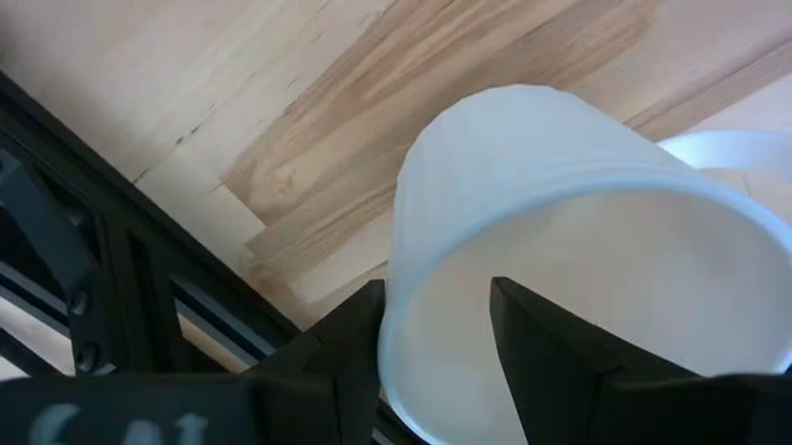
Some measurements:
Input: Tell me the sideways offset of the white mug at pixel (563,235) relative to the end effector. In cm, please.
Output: 6.1 centimeters right.
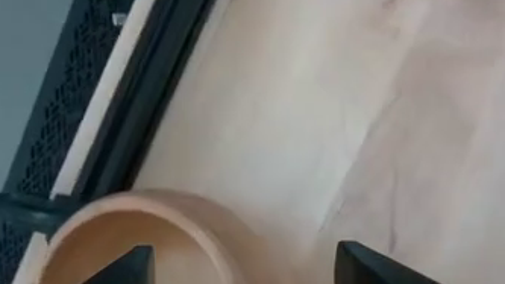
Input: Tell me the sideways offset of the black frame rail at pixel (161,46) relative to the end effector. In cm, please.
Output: 2.9 centimeters left.
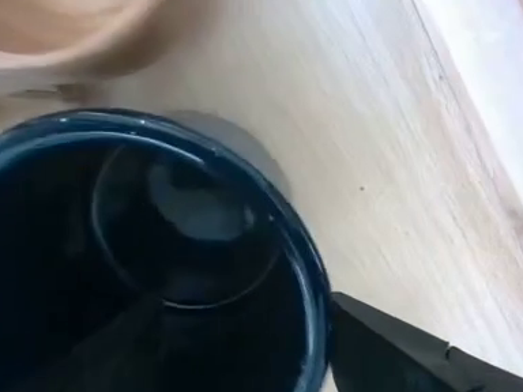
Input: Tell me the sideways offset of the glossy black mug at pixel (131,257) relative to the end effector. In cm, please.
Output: 3.8 centimeters left.
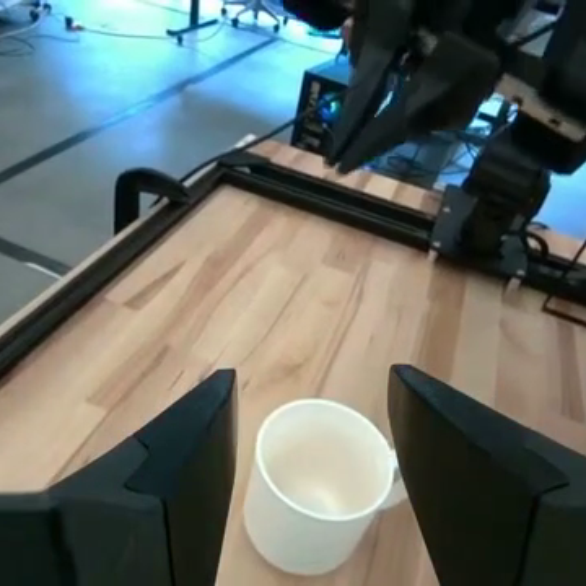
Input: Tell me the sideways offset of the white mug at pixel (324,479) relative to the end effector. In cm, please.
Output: 3.5 centimeters right.
